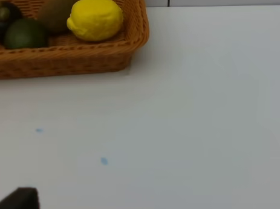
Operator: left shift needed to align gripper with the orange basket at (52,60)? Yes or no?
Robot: Yes
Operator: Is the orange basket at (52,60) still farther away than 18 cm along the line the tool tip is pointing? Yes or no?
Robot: Yes
